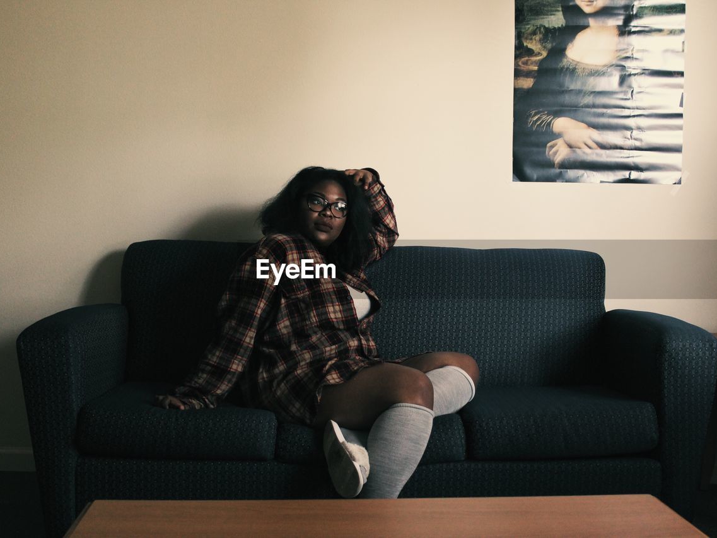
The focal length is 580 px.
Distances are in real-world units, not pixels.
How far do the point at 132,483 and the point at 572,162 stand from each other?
6.10ft

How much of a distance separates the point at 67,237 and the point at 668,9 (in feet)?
8.03

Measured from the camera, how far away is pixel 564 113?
221 cm

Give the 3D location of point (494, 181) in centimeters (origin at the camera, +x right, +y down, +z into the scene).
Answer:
(52, -34, 222)

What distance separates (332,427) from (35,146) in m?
1.60

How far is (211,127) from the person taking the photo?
217 centimetres

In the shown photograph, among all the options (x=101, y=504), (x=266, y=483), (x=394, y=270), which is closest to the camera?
(x=101, y=504)

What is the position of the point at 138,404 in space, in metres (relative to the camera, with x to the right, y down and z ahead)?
(-0.58, 0.36, 1.53)

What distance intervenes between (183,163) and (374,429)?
133cm

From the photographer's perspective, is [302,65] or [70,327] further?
[302,65]

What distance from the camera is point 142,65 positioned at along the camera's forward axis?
2.15 metres

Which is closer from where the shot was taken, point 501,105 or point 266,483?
point 266,483

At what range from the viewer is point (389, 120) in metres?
2.20

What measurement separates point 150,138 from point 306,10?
0.76 meters

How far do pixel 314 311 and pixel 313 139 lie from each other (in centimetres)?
81

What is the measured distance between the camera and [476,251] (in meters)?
2.06

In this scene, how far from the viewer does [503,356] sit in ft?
6.34

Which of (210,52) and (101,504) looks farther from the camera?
(210,52)

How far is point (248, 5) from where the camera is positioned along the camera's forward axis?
2.15 meters

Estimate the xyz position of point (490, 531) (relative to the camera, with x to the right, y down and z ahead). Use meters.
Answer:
(0.20, 0.39, 0.87)

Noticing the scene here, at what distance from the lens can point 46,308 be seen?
218cm

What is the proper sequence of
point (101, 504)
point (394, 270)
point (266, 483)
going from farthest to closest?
point (394, 270), point (266, 483), point (101, 504)

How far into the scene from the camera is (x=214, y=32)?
2.15 metres
